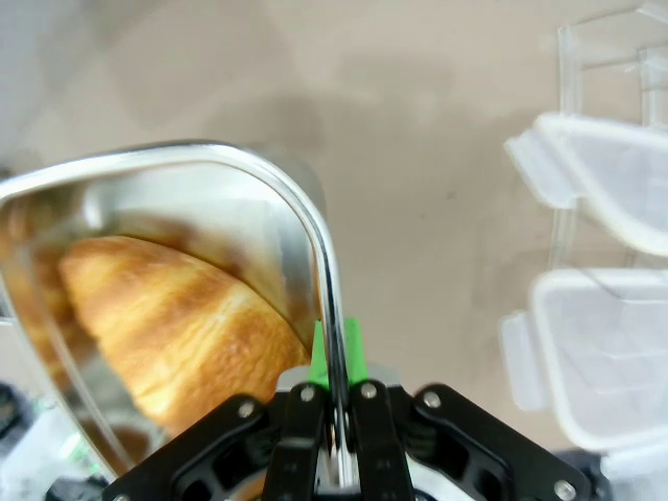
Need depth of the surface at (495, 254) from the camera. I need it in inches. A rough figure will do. 11 in
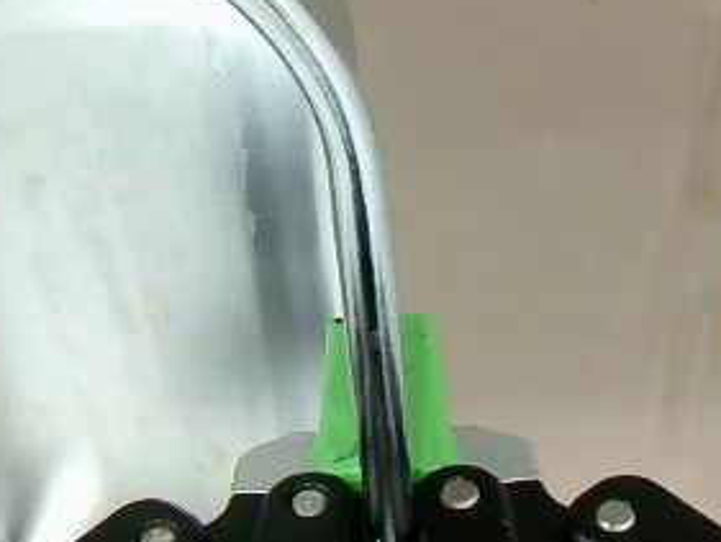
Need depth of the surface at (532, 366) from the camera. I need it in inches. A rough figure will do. 16 in
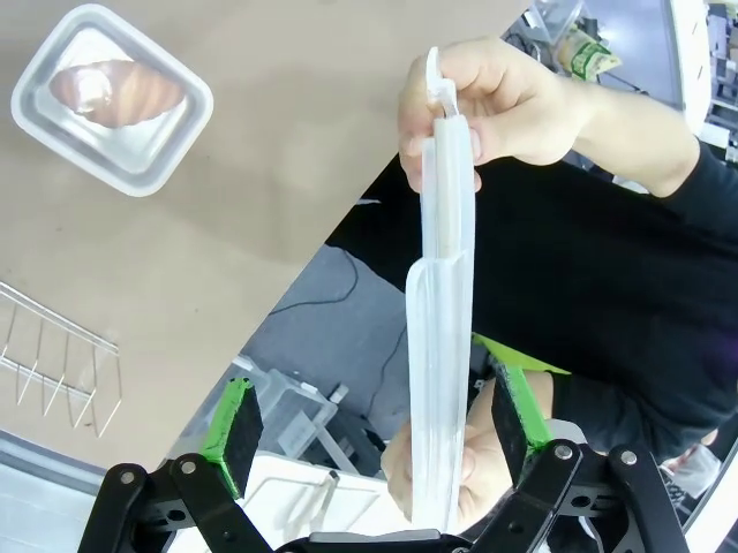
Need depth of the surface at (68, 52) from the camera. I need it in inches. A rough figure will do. 12 in
